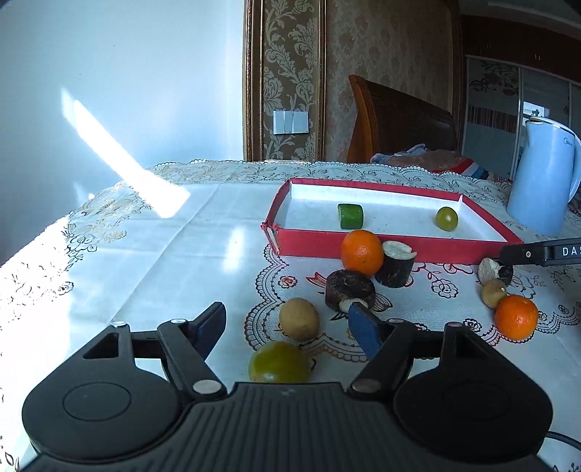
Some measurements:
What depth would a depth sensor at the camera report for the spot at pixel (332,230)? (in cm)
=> 34.0 cm
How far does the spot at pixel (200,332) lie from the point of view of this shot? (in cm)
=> 10.6 cm
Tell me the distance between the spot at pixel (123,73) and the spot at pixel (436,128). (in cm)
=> 217.4 cm
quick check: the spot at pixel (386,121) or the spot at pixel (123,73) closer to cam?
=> the spot at pixel (123,73)
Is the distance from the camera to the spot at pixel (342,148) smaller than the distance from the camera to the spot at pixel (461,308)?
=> no
